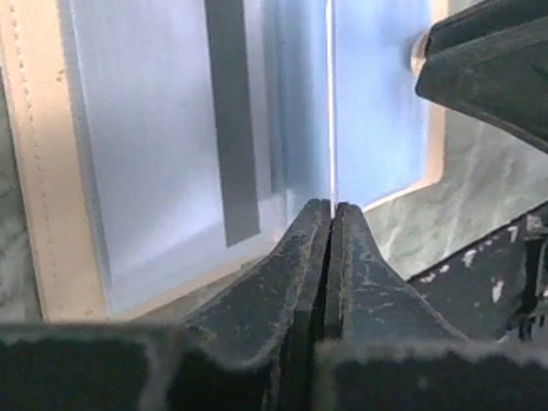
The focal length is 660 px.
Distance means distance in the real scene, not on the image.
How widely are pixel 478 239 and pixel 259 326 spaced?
24.9cm

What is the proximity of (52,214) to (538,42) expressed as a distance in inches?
5.24

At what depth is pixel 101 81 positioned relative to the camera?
16.2 cm

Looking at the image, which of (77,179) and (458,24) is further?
(458,24)

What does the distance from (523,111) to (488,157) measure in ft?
0.38

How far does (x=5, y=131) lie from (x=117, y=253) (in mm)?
44

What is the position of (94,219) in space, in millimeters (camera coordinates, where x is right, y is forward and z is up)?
(-45, 174, -3)

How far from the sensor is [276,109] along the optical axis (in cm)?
19.7

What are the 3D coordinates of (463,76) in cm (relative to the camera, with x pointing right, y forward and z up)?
(5.5, 18.2, 3.7)

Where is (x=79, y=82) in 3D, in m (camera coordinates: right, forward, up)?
(-0.046, 0.159, 0.029)

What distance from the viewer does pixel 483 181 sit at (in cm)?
29.9

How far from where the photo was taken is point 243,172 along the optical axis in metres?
0.20

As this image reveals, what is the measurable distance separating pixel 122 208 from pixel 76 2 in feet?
0.17

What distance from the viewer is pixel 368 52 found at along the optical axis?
0.695 ft

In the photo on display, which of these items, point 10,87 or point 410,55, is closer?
point 10,87

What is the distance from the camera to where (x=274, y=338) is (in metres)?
0.08

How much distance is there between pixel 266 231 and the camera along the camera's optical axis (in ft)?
0.69

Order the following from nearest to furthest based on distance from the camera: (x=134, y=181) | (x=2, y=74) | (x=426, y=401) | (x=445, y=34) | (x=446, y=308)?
(x=426, y=401)
(x=2, y=74)
(x=134, y=181)
(x=445, y=34)
(x=446, y=308)

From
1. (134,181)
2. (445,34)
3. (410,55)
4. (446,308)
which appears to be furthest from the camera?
(446,308)

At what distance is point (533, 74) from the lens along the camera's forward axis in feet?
0.57

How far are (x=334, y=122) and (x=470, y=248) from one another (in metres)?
0.13

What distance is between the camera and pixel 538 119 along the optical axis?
18.4 cm
